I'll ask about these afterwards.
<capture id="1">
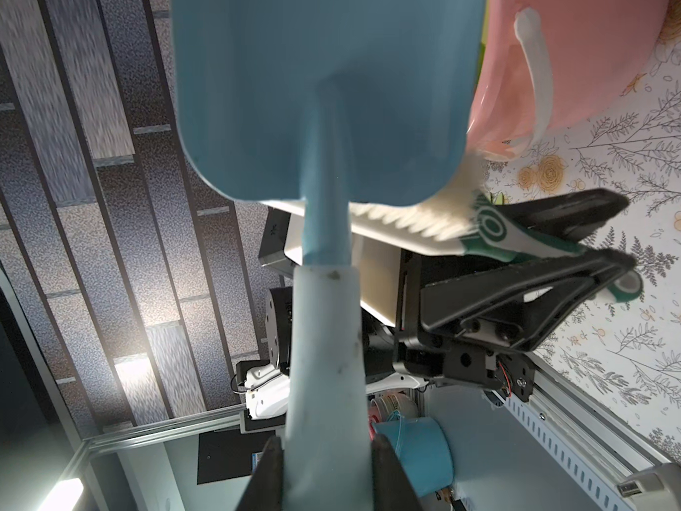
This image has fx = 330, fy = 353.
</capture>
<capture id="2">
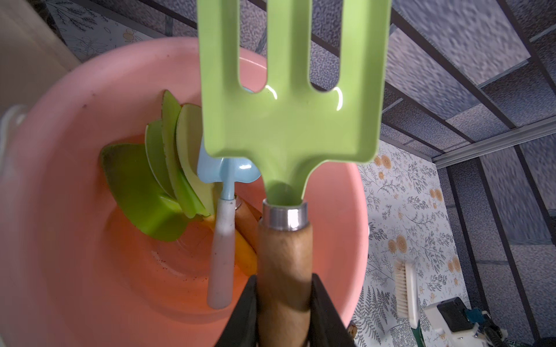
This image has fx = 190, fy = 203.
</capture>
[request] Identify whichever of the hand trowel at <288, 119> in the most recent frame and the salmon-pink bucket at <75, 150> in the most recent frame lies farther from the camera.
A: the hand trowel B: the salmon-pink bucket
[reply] B
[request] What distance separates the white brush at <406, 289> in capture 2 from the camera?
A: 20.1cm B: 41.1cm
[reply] B
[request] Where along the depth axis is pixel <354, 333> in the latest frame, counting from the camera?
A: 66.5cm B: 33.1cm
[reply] B
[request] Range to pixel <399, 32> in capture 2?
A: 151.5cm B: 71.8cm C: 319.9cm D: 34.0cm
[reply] D
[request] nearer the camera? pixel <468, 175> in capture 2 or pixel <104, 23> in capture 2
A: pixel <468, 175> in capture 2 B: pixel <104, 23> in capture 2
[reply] B
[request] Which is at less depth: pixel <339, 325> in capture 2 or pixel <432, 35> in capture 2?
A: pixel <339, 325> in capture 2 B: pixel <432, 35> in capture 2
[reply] A
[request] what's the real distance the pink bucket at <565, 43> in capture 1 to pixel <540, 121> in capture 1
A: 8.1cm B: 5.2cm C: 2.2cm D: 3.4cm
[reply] B
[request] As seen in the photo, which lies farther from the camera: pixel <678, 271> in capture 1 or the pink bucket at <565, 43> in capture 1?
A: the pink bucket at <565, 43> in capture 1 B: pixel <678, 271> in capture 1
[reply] B
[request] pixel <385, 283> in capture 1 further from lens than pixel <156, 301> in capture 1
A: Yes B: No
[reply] B
